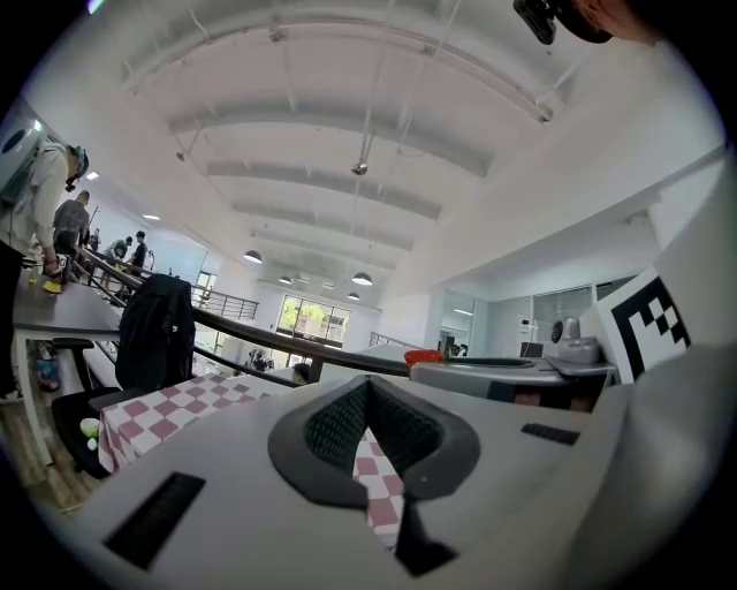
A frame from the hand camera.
Is the spot at pixel <435, 264> nearer to the point the photo was taken from than the spot at pixel <260, 339>?
Answer: nope
Is the spot at pixel <351, 206> nearer to the point the photo was taken from than the spot at pixel <359, 303>?
Answer: yep
Is the spot at pixel <334, 262> nearer to the point the photo was taken from than the spot at pixel <263, 187>?
Answer: nope
